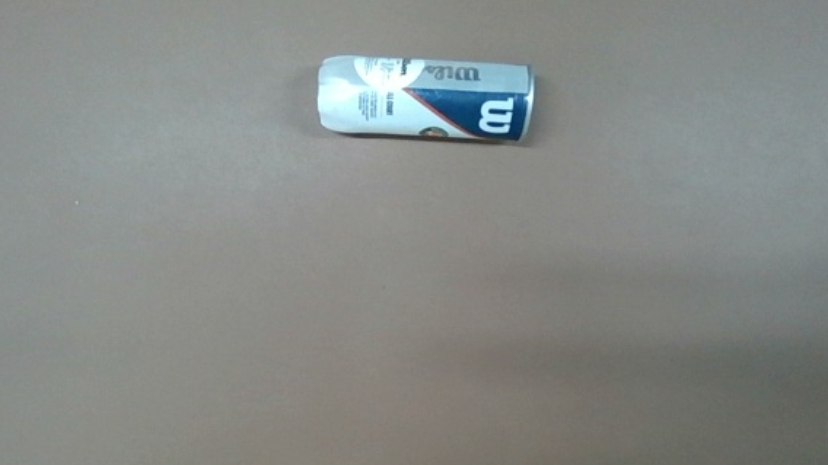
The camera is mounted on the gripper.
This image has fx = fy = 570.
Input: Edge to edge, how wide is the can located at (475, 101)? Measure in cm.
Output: I'd estimate 7.2 cm.
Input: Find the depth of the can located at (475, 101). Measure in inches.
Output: Its depth is about 21.7 in.
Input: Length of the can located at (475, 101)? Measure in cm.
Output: That's around 21.1 cm.
